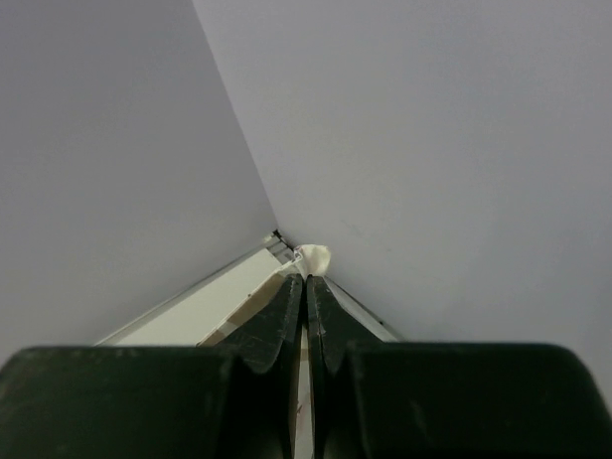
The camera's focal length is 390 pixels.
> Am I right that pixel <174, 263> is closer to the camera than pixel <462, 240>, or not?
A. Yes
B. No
B.
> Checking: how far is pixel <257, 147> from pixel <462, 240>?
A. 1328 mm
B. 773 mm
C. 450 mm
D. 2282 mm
C.
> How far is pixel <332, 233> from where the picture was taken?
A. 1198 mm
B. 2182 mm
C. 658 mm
C.
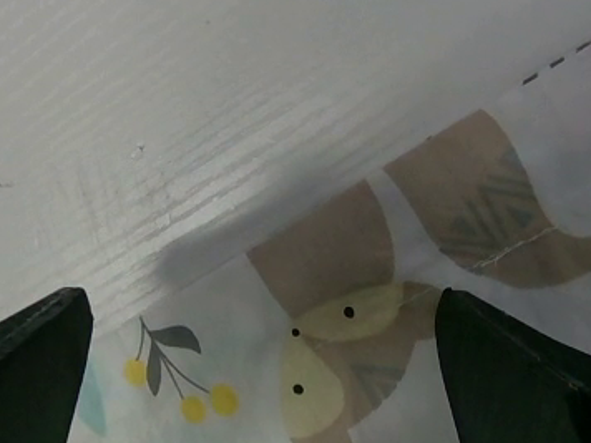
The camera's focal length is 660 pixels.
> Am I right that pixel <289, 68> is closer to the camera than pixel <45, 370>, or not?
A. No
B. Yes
A.
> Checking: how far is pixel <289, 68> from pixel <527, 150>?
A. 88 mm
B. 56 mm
B.
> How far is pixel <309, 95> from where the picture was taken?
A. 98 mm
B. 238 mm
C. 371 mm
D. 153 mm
D.
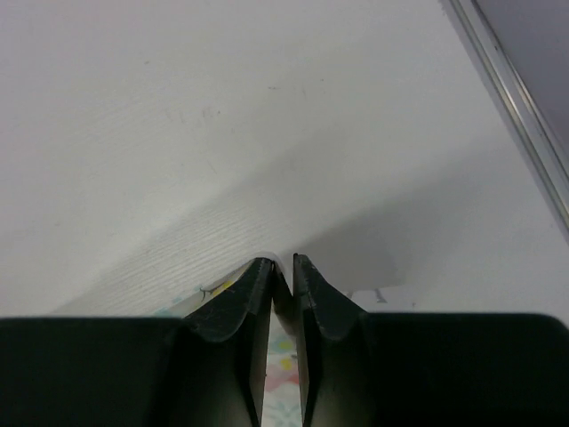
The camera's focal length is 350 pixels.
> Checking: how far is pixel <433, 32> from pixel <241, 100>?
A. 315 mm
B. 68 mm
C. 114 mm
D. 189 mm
D.
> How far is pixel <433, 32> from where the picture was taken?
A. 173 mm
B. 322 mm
B.
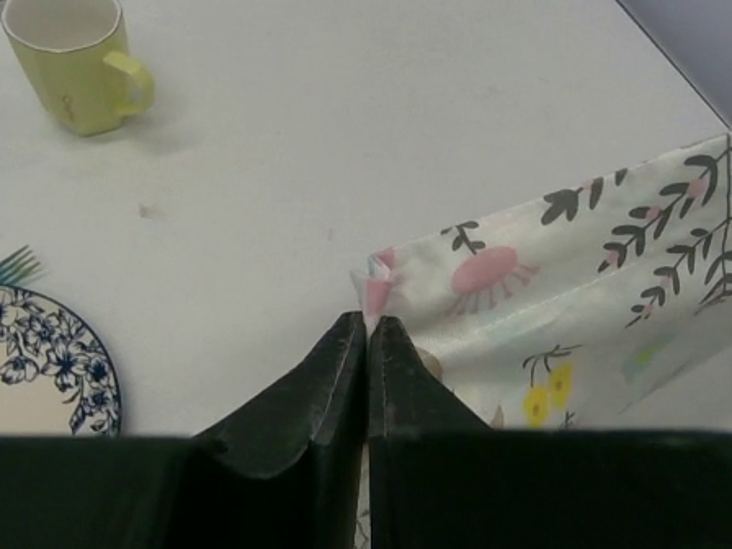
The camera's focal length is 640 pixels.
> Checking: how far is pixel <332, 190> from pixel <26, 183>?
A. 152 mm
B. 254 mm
B.
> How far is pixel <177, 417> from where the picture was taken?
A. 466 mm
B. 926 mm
A.
